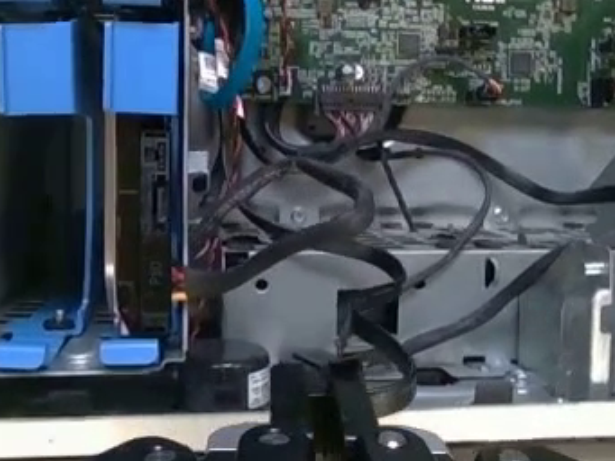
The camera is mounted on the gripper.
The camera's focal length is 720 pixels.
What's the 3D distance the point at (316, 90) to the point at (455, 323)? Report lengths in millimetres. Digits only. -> 132
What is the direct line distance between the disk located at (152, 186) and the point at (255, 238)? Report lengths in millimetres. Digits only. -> 75
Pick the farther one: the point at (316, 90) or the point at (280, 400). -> point at (316, 90)
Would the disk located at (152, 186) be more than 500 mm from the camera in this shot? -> no
